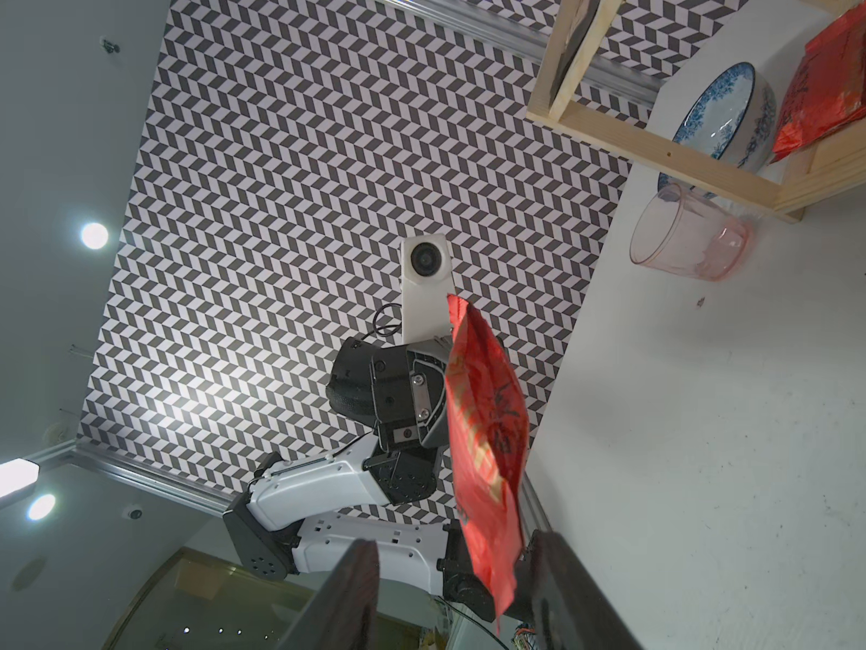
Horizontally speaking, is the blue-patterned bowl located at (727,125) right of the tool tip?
Yes
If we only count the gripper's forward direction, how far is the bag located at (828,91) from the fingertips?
22.4 centimeters from the fingertips.
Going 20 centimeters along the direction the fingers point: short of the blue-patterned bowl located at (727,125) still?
Yes
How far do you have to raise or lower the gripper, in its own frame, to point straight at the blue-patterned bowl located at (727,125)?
Go 10.3 centimeters up.
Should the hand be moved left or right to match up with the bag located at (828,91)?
Looks like right.
